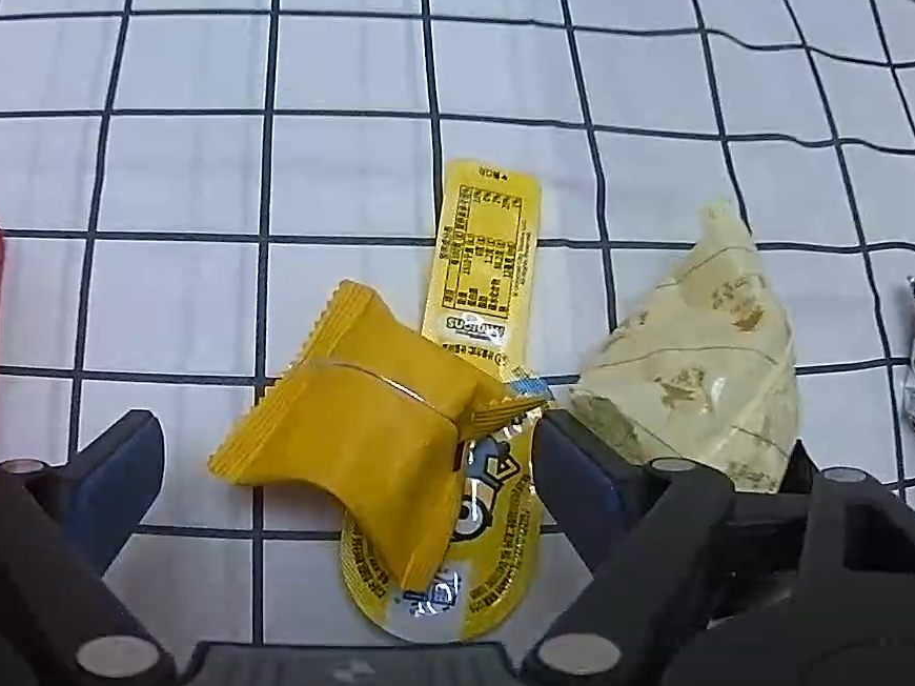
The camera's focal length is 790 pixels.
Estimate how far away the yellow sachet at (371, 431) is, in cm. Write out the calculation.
Physical span ≈ 4.6 cm
Endpoints: (284, 376), (462, 489)
Apparent span = √((462 - 284)² + (489 - 376)²) = 211 px
Distance from the camera = focal length × physical span / apparent span = 790 × 4.6 / 211 = 17.2 cm
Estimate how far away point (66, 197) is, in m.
0.209
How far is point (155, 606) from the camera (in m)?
0.170
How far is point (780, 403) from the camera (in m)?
0.154
